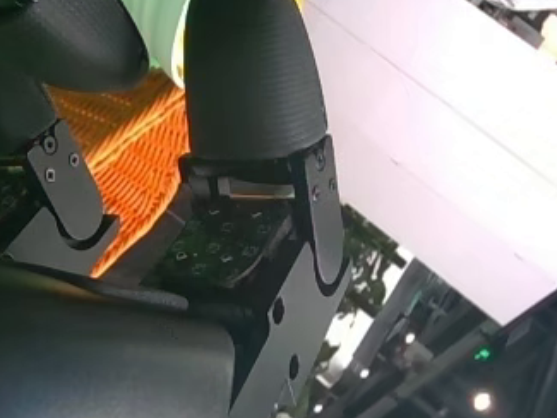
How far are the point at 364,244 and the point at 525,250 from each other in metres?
2.264

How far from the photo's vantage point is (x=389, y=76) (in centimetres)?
263.8

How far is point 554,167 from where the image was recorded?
2538mm

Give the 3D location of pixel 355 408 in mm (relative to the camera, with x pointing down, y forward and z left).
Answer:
(1738, 5933, -665)

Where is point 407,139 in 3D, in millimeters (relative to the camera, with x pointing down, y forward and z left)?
(-285, 2744, -521)

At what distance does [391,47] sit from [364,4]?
0.641 feet

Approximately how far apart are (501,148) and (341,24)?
2.551 feet

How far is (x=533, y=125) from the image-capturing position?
249.1 centimetres

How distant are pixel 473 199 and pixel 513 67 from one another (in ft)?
1.900

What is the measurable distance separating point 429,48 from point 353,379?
393.1cm

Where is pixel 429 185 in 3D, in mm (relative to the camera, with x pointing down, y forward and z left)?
(-98, 2810, -624)

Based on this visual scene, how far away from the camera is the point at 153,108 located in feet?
1.344

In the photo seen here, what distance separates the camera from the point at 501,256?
9.304 feet

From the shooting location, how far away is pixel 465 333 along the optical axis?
5.541 metres

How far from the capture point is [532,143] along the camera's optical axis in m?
2.527

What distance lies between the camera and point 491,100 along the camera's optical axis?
8.241ft

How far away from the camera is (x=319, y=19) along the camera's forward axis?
2638 millimetres
